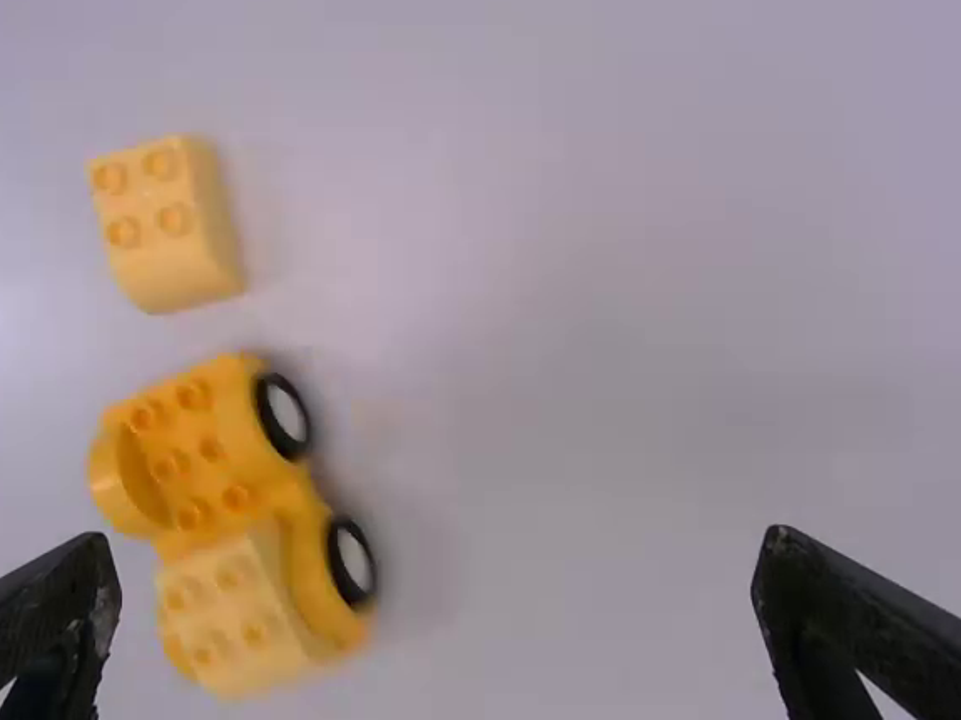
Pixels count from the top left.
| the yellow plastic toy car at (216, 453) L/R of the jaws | left |
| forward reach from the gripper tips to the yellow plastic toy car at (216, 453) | 0.083 meters |
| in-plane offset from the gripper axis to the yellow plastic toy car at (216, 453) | left 0.063 meters and down 0.042 meters |
